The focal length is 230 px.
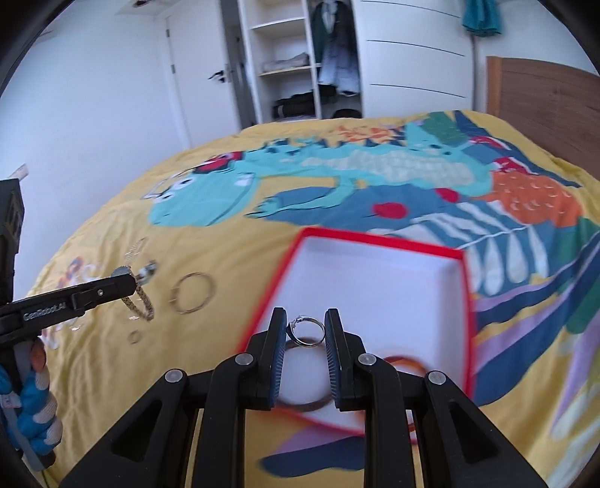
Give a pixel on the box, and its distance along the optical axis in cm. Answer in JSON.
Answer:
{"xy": [375, 277], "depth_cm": 27.0}

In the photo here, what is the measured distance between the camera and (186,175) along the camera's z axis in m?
0.685

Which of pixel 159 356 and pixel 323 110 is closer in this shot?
pixel 159 356

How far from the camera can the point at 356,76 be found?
104.1 cm

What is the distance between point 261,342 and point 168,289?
0.289 metres

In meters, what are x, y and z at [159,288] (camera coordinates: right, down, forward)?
(-0.229, 0.050, 0.309)

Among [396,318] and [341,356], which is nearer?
[341,356]

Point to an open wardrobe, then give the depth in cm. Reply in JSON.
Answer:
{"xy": [296, 67], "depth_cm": 111.1}

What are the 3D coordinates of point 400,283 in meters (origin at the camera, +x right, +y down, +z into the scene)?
(0.113, 0.032, 0.258)

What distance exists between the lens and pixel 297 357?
0.699ft

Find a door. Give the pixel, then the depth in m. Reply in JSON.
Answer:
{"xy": [202, 75], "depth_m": 1.361}

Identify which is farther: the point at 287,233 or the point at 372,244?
the point at 287,233

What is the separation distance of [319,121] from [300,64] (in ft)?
2.020

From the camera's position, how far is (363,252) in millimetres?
283

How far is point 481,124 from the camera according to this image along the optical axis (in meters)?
0.539

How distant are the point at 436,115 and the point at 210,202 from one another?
900 millimetres

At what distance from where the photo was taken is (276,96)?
4.714 ft

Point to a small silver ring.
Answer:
(305,330)

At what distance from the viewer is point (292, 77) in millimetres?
1373

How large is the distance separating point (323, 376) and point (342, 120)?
107.9 centimetres

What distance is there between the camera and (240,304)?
0.268 m
